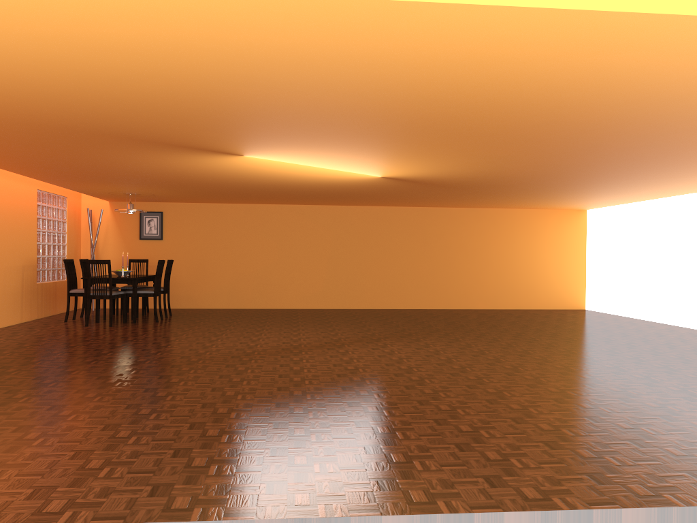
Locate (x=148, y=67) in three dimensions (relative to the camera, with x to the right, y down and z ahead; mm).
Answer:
(-913, -882, 2750)

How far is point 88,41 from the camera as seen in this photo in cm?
242

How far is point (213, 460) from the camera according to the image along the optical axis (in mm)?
2544

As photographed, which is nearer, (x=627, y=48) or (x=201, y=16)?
(x=201, y=16)

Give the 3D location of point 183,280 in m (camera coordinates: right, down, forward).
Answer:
(-2.67, 0.30, 9.78)

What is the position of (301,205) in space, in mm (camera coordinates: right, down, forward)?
(-779, -925, 9943)

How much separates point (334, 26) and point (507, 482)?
1.85 meters

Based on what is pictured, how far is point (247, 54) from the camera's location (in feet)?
8.39

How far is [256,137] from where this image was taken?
14.2 feet

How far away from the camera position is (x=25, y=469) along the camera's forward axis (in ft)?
7.91

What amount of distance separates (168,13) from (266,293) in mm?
7931

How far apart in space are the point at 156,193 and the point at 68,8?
641 centimetres

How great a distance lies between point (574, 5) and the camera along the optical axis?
6.76 feet

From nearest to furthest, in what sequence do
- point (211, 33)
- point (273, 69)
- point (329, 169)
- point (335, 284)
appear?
1. point (211, 33)
2. point (273, 69)
3. point (329, 169)
4. point (335, 284)

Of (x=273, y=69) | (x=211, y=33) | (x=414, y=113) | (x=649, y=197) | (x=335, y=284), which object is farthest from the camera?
(x=335, y=284)

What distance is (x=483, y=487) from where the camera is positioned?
89.2 inches

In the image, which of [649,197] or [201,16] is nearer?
[201,16]

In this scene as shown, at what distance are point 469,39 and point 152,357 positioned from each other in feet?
12.5

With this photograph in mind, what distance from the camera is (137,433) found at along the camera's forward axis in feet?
9.56

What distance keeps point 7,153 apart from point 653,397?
5.31 metres

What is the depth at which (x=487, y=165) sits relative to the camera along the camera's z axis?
18.2 ft

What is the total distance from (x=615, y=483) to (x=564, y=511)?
38cm
